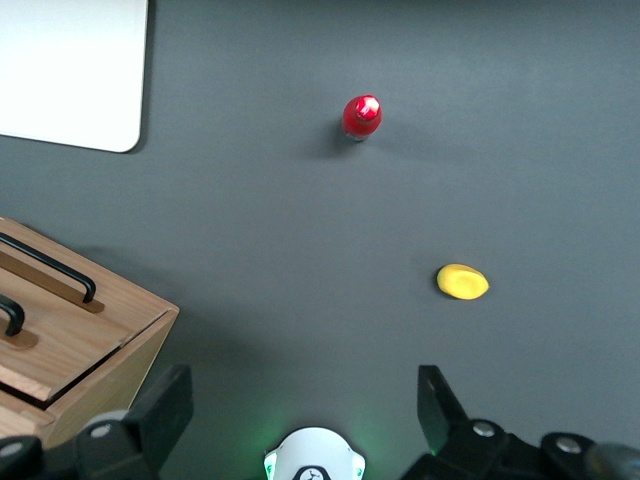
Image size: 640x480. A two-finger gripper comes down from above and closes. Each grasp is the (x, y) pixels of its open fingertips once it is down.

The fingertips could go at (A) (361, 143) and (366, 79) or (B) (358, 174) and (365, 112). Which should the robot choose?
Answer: A

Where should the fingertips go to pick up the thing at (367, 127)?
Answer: [[346, 99], [382, 130]]

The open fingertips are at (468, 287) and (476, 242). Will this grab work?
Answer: No

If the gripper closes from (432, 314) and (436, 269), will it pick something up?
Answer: No

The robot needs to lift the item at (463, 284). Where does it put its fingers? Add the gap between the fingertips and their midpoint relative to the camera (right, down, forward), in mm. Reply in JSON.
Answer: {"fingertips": [[452, 298], [466, 260]], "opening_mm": 73, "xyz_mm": [234, 68, 668]}

